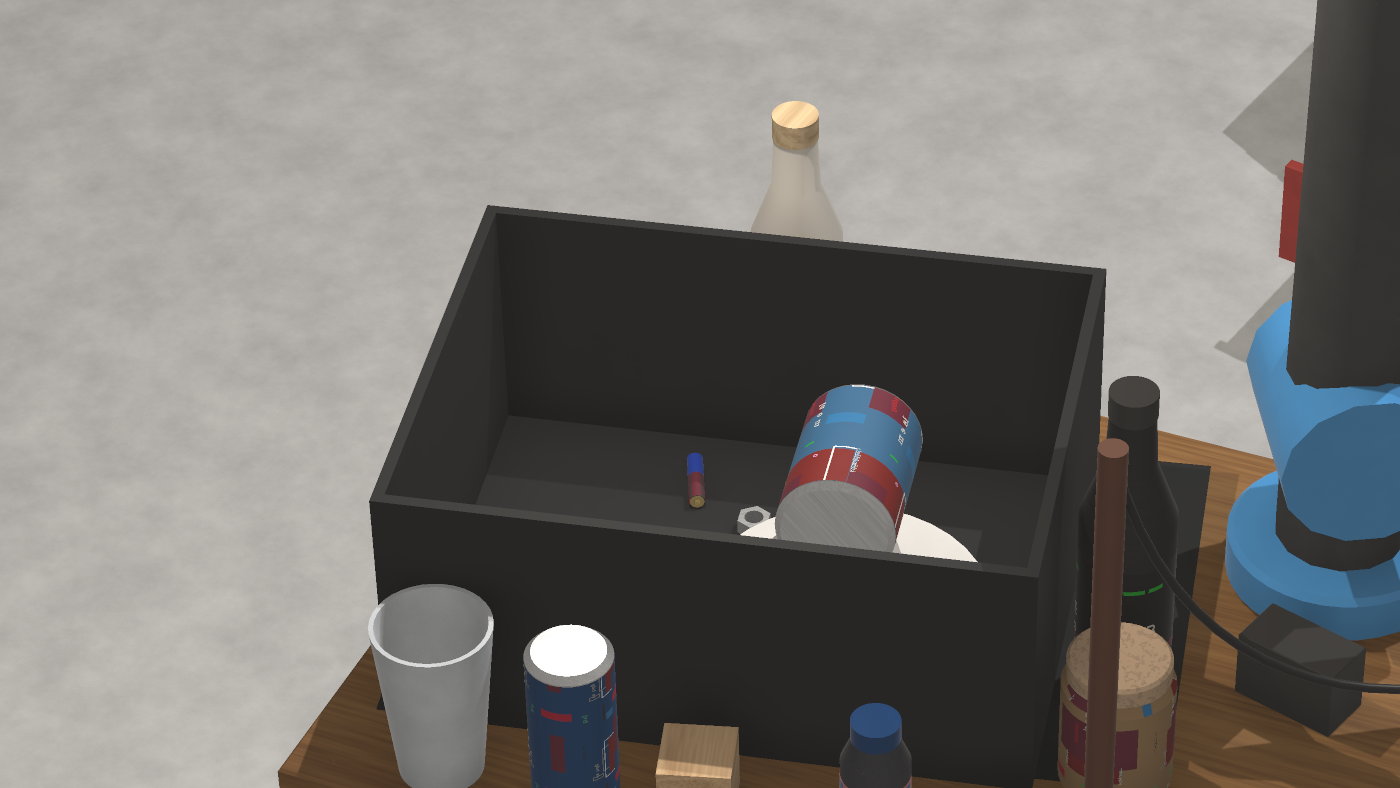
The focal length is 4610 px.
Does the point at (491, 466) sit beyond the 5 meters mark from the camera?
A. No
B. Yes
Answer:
A
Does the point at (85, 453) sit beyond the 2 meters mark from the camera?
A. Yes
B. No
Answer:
A
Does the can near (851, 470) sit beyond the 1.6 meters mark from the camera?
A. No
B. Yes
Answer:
B
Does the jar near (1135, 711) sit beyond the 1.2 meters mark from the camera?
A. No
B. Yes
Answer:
B
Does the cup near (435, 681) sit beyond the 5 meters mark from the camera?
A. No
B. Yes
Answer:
A
